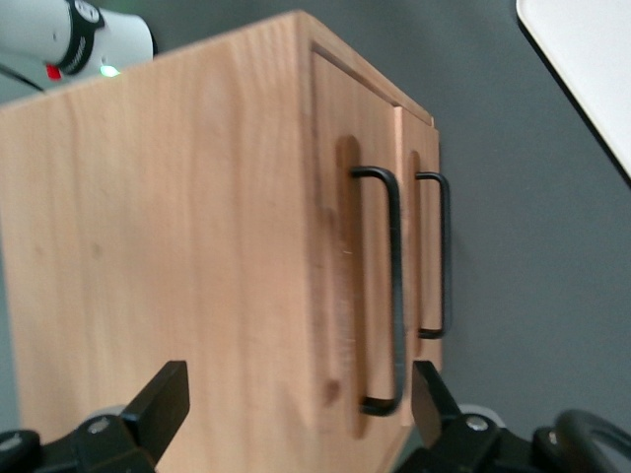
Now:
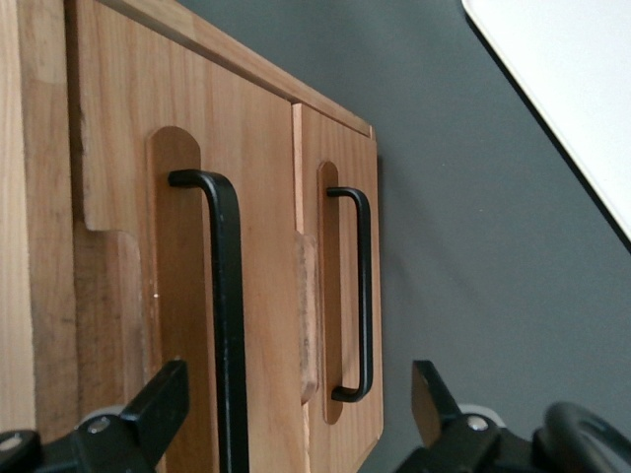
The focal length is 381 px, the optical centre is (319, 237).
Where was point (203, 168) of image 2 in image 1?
[360, 162]
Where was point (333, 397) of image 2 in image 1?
[420, 335]
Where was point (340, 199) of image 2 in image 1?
[422, 181]
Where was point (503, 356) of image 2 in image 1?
[545, 307]
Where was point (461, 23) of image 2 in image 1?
[514, 26]
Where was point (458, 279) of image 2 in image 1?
[507, 245]
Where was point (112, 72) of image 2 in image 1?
[325, 102]
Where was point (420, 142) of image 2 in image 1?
[475, 130]
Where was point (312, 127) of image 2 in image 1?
[406, 125]
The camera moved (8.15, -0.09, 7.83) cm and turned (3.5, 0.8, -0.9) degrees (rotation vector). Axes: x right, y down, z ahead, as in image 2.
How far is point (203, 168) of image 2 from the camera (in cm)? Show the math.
Match in image 1: (360, 162)
Lens distortion: small
Without the rotation = (360, 162) rotated by (-3.5, -0.8, 0.9) degrees = (355, 187)
Disparity in x = 355 − 203 = 152 px
Pixels from centre = 355 − 319 = 36 px
Depth = (focal length × move right − pixels from centre × move ahead) ÷ disparity = (381 × 8.15 − 36 × 7.83) ÷ 152 = (3105.15 − 281.88) ÷ 152 = 2823.27 ÷ 152 = 18.6 cm
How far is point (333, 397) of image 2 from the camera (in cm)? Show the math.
Match in image 1: (420, 335)
Lens distortion: small
Without the rotation = (420, 335) rotated by (-3.5, -0.8, 0.9) degrees = (414, 361)
Disparity in x = 414 − 333 = 81 px
Pixels from centre = 414 − 319 = 95 px
Depth = (focal length × move right − pixels from centre × move ahead) ÷ disparity = (381 × 8.15 − 95 × 7.83) ÷ 81 = (3105.15 − 743.85) ÷ 81 = 2361.3 ÷ 81 = 29.2 cm
